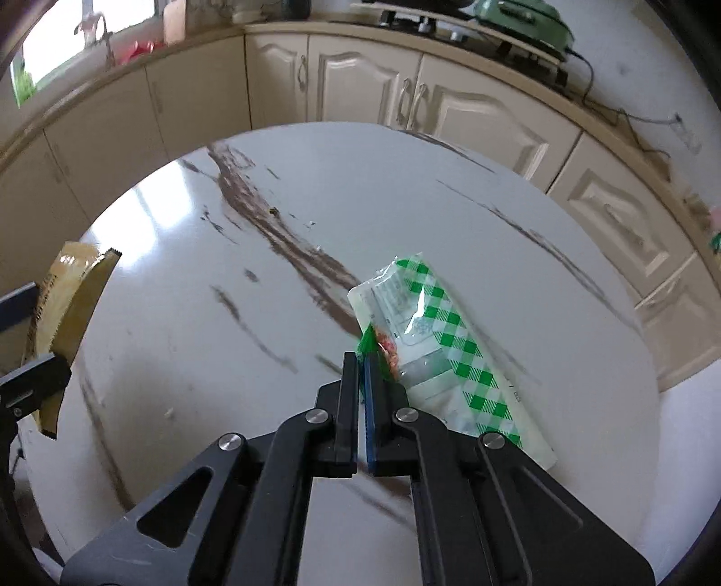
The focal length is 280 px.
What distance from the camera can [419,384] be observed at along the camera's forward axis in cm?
12.8

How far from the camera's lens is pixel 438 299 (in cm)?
15.0

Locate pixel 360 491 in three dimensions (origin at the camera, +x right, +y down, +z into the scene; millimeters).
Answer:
(1, 96, 105)

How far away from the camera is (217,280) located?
158 millimetres

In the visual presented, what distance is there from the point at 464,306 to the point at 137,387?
8.08 inches

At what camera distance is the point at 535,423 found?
127mm

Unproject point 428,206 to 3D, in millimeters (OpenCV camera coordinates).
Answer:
(57, -65, 212)

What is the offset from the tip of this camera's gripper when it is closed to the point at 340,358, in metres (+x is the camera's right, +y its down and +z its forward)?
(-0.010, 0.000, 0.012)

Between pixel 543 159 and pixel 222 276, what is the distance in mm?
697

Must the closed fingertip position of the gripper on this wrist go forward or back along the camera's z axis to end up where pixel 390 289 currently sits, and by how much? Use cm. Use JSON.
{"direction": "forward", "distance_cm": 2.5}

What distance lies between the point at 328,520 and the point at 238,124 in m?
1.531

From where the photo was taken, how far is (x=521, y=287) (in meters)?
0.179

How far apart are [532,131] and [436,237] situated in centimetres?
55.7

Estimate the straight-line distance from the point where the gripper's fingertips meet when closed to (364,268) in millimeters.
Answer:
66

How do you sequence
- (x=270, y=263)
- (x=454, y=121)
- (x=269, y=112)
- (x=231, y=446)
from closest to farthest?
1. (x=231, y=446)
2. (x=270, y=263)
3. (x=454, y=121)
4. (x=269, y=112)

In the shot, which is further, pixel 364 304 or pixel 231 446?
pixel 364 304

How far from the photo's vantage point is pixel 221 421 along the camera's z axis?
4.56 inches

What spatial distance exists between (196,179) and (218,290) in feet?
0.429

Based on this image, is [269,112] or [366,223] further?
[269,112]

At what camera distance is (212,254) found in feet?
0.551

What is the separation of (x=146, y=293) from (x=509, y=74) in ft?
2.403

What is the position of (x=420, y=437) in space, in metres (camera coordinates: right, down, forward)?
(0.017, 0.042, 0.068)

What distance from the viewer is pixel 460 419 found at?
0.387 feet

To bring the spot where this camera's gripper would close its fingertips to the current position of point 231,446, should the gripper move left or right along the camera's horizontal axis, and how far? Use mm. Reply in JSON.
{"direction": "left", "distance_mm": 36}

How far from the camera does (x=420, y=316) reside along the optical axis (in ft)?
0.478

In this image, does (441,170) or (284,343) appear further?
(441,170)

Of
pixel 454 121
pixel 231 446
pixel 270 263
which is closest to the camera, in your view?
pixel 231 446
